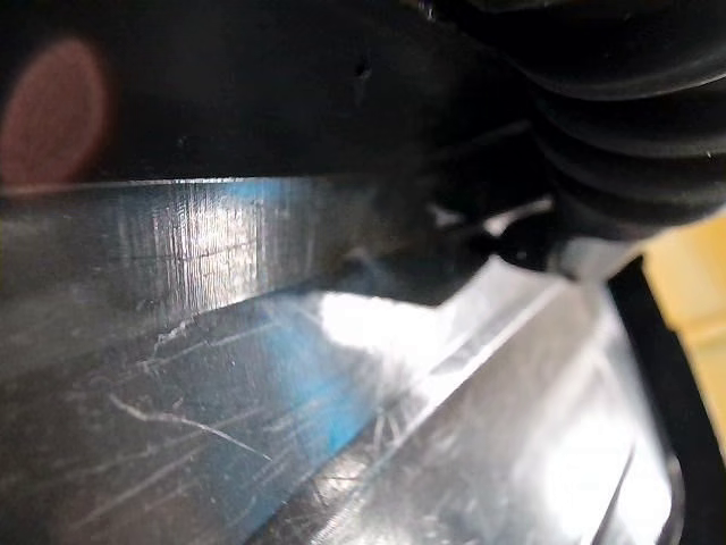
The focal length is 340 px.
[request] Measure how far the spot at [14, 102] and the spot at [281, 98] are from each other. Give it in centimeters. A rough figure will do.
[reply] 4 centimeters.
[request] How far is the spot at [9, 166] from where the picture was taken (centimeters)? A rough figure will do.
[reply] 5 centimeters.
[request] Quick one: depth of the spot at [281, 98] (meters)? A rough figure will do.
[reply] 0.06 meters.
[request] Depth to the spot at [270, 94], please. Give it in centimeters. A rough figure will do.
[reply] 6 centimeters.
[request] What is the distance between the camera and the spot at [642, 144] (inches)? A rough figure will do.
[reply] 2 inches.
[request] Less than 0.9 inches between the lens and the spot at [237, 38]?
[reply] No.
